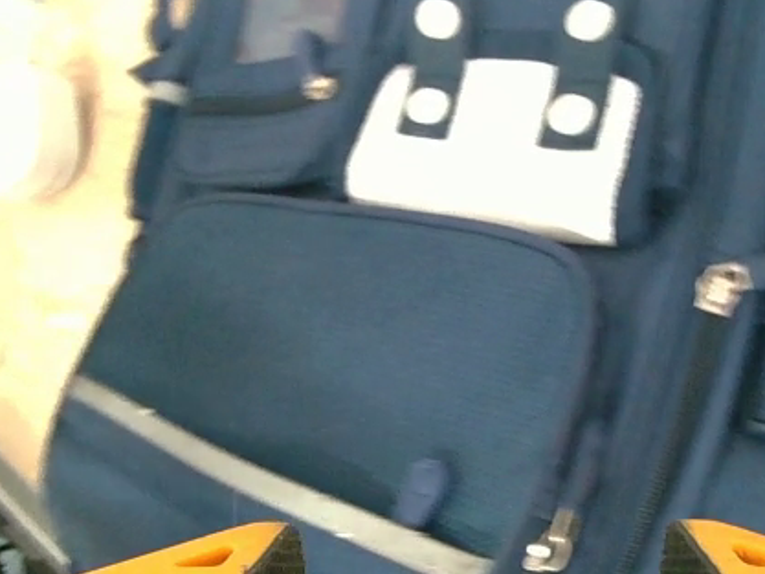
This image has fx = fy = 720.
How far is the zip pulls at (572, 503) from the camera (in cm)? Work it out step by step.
True size: about 3.8 cm
Opposite edges: (538, 572), (600, 450)
Size in pixels = sqrt((600 - 538)^2 + (572 - 450)^2) = 137 px
Distance = focal length * true size / size in pixels = 720 * 3.8 / 137 = 20.0 cm
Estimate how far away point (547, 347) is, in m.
0.21
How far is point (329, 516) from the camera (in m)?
0.21
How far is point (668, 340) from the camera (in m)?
0.21
